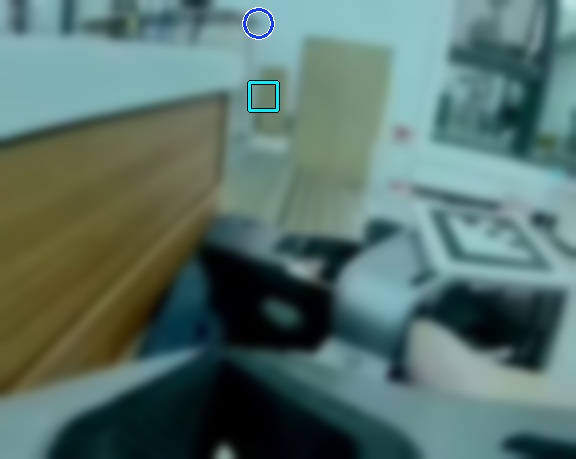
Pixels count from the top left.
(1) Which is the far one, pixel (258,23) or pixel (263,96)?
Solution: Pixel (263,96).
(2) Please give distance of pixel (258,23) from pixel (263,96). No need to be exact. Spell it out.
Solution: Two feet.
